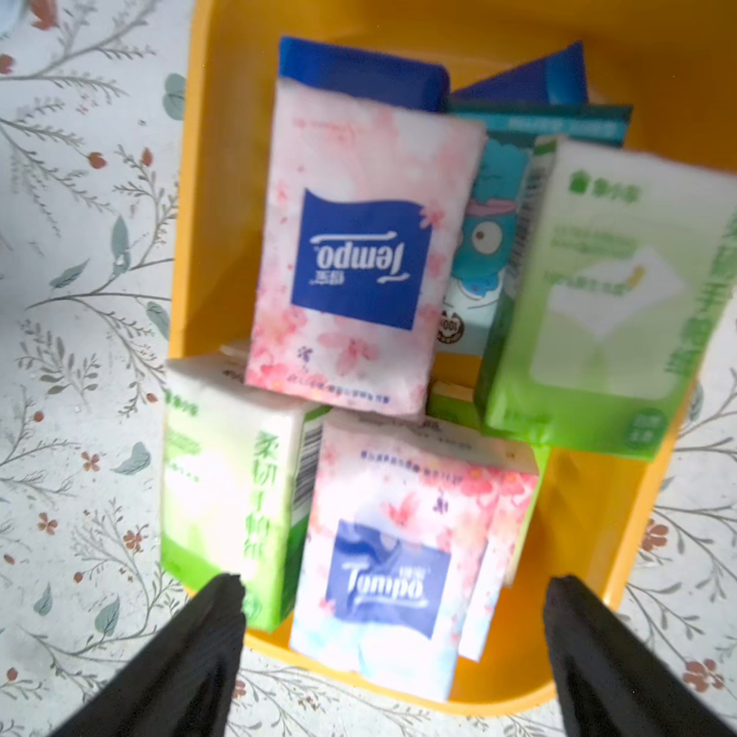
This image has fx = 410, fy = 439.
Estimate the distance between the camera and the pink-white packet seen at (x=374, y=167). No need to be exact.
4 inches.
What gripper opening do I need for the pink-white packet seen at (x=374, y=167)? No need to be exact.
2 inches.
